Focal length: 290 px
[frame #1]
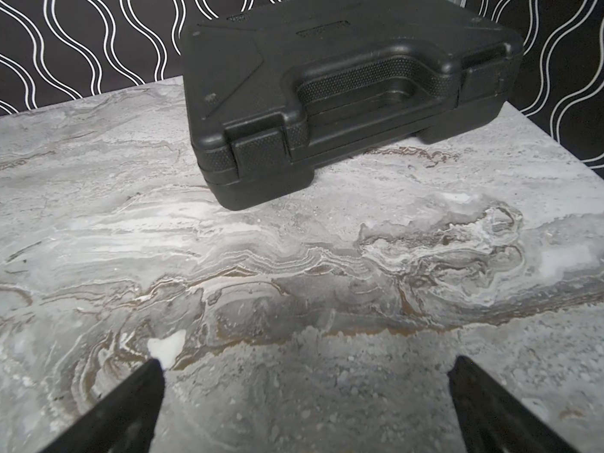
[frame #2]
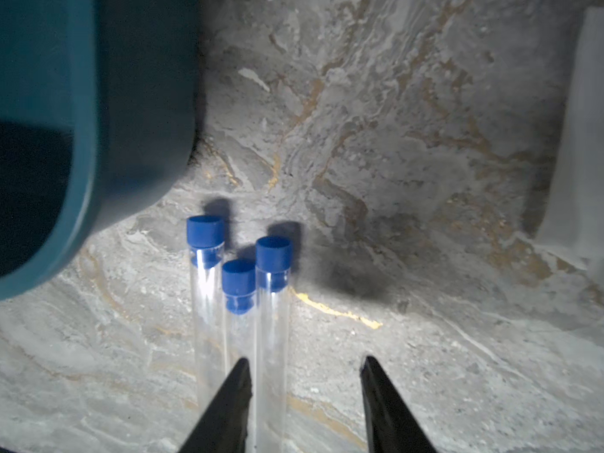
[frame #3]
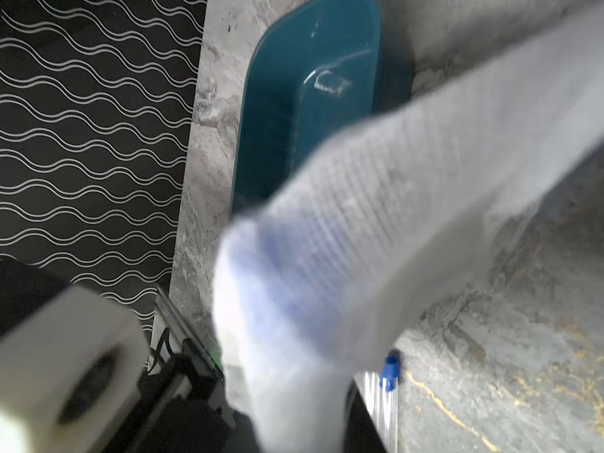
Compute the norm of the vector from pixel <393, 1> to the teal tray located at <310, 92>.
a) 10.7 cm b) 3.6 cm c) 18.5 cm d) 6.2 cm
a

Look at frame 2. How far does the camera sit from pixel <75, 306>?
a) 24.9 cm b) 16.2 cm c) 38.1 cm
b

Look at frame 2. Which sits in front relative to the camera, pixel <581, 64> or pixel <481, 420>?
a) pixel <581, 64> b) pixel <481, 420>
a

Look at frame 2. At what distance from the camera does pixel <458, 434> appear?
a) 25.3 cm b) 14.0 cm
b

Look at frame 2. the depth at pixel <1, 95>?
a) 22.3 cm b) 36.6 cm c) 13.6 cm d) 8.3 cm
c

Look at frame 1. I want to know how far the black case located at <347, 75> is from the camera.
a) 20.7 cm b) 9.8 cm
a

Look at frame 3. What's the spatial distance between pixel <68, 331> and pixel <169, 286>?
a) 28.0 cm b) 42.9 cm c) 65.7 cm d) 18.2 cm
c

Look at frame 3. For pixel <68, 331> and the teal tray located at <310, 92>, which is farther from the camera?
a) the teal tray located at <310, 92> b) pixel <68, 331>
a

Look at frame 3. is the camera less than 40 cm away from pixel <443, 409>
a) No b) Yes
b

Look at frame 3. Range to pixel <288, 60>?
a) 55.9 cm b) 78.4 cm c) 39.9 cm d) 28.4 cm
d

